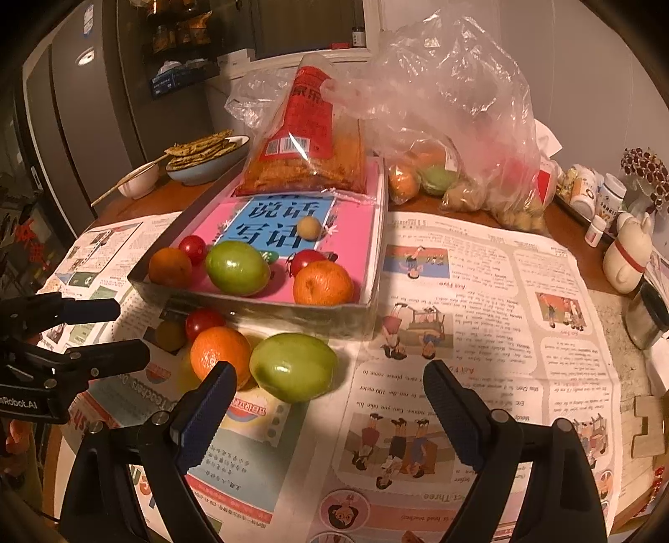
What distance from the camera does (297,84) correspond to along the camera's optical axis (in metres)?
0.264

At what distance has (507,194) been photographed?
229 millimetres

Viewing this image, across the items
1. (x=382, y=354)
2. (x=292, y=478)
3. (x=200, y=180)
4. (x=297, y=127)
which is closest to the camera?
(x=292, y=478)

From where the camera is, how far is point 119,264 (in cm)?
27.1

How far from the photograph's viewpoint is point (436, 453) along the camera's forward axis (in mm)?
120

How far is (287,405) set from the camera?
0.493 ft

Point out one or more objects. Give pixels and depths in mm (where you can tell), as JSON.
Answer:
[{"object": "loose green fruit", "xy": [293, 366], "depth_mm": 132}, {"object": "figurine", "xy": [627, 251]}]

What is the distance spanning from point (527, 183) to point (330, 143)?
24.1 cm

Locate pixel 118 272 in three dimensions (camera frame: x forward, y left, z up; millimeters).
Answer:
(257, 287, 26)

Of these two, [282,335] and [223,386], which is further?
[282,335]

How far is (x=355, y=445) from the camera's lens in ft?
0.427

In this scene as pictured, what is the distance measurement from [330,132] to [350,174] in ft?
0.233

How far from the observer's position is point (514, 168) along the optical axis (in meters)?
0.200

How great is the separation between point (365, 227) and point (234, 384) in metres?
0.198

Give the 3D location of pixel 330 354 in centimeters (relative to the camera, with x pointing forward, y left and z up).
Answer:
(14.2, 0.1, -3.5)

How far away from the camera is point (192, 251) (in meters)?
0.220

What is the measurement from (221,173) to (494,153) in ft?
1.436

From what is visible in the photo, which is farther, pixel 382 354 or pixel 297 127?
pixel 297 127
